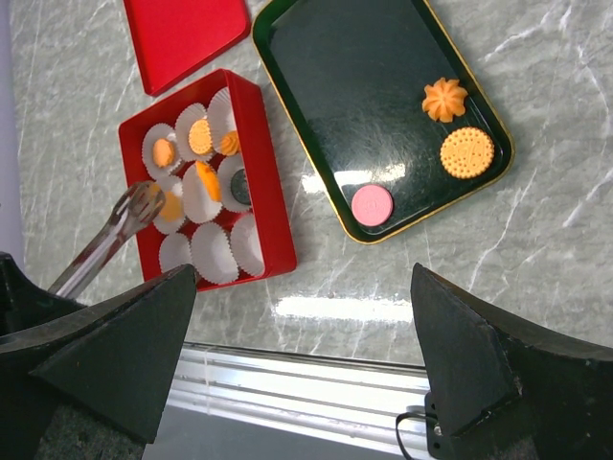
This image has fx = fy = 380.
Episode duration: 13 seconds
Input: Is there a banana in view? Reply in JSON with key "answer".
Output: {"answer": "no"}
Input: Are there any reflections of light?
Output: Yes, bright light reflects off the tray and the marbled surface.
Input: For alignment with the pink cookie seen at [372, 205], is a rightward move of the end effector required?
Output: Yes
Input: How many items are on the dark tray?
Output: Three items
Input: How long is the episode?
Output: 13 seconds
